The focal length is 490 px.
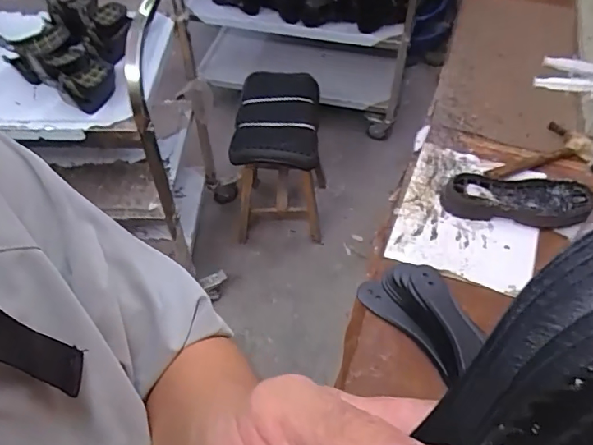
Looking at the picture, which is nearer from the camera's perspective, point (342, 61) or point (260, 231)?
point (260, 231)

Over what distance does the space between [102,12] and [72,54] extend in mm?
147

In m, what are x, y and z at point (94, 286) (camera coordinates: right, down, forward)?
(-0.117, 0.037, 0.287)

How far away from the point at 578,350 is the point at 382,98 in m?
1.918

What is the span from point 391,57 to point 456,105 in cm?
102.7

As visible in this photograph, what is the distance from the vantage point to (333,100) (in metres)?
1.996

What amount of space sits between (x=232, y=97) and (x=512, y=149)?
4.717 feet

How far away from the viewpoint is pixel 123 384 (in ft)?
0.980

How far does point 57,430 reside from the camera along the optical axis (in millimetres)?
261

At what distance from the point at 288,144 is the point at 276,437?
49.35 inches

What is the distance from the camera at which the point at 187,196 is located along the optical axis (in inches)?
64.30

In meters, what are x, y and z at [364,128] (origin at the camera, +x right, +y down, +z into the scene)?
(0.277, -0.385, 2.019)

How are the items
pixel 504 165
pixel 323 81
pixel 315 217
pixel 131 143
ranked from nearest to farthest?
1. pixel 504 165
2. pixel 131 143
3. pixel 315 217
4. pixel 323 81

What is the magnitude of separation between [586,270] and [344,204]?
1699 mm

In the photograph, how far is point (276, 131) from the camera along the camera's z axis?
4.607 feet

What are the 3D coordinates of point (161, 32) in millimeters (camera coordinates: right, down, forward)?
(-350, -492, 1277)

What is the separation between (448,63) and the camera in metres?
1.188

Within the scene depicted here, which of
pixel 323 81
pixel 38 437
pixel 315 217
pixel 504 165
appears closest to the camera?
pixel 38 437

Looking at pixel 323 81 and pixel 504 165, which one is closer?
pixel 504 165

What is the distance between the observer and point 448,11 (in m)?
2.004

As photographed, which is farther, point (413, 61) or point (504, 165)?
point (413, 61)

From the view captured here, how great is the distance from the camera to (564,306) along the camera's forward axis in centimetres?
12.2

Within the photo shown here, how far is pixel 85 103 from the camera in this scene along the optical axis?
1026mm
